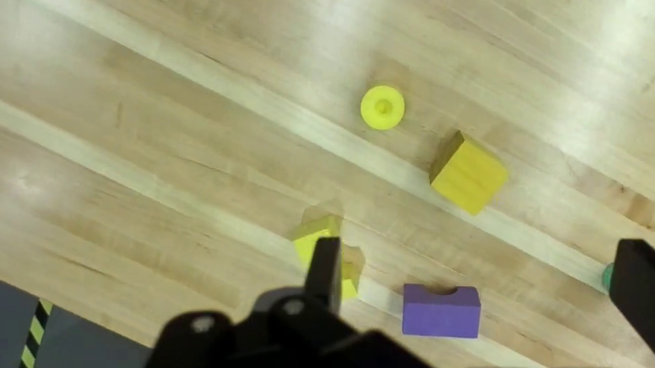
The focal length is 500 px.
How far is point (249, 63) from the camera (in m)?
0.456
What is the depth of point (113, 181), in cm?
50.1
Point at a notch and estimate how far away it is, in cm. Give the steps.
Location: (440, 318)
Edge pixels: (402, 309), (480, 313)
Size in pixels = √((480 - 402)² + (313 - 309)²) = 78 px
Physical size ≈ 7.6 cm
Depth = focal length · physical size / size in pixels = 500 · 7.6 / 78 = 48.7 cm
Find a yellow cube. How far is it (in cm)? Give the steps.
Location: (474, 178)
Edge pixels: (447, 199), (485, 149)
Size in pixels = √((485 - 447)² + (199 - 149)²) = 63 px
Physical size ≈ 5.4 cm
Depth = focal length · physical size / size in pixels = 500 · 5.4 / 63 = 42.9 cm
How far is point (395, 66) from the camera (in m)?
0.450
